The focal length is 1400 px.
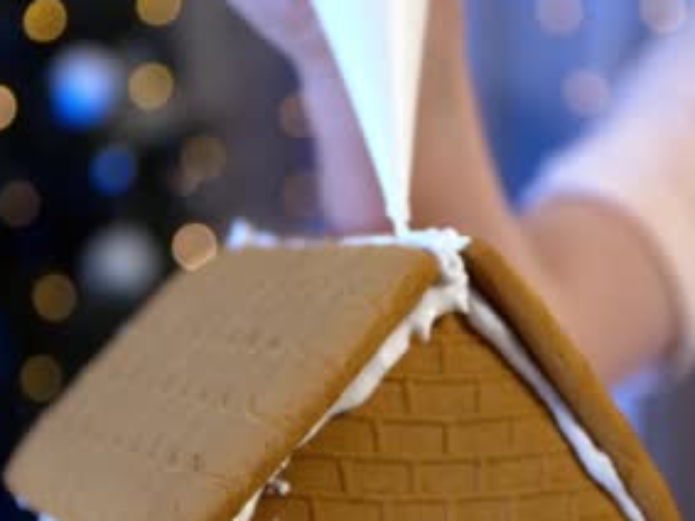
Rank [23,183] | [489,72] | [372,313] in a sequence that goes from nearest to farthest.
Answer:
1. [372,313]
2. [23,183]
3. [489,72]

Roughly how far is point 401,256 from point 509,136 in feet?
5.71

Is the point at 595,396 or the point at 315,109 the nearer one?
the point at 595,396

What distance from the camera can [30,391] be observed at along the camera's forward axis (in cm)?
158

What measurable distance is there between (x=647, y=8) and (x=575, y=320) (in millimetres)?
1350

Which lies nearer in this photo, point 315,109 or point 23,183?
point 315,109

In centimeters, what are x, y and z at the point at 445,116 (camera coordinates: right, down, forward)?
(4, -6, 62)

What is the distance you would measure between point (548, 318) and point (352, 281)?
6cm

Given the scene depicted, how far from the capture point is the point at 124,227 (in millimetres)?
1625

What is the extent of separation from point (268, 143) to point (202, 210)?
37cm

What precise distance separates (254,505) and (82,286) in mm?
1252

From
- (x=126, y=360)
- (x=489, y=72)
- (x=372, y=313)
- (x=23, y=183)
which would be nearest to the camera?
(x=372, y=313)

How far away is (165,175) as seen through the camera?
1666 millimetres

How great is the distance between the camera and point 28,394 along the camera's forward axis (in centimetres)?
158

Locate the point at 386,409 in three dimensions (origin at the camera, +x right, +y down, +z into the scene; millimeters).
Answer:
(12, 44, 416)

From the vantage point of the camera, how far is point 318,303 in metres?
0.42

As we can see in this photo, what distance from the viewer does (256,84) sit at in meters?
2.19

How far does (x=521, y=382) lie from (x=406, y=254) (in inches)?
2.3

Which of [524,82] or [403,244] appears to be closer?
[403,244]

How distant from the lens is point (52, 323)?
159cm

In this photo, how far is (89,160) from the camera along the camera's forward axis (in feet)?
5.31

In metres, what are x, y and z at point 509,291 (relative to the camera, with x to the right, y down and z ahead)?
(0.05, 0.01, 0.42)

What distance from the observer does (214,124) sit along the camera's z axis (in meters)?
1.78
